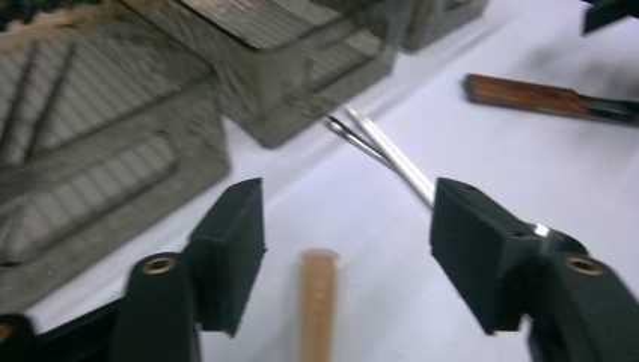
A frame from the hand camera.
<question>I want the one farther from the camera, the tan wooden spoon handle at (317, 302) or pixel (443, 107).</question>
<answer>pixel (443, 107)</answer>
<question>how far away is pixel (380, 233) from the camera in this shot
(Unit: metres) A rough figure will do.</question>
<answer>0.20 metres</answer>
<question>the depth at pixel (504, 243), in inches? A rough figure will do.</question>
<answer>3 inches</answer>
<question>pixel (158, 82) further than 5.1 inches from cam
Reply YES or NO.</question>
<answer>YES</answer>
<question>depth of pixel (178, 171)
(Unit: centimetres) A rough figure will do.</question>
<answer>18 centimetres</answer>
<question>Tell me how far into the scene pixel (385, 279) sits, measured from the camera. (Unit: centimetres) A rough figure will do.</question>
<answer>18 centimetres</answer>
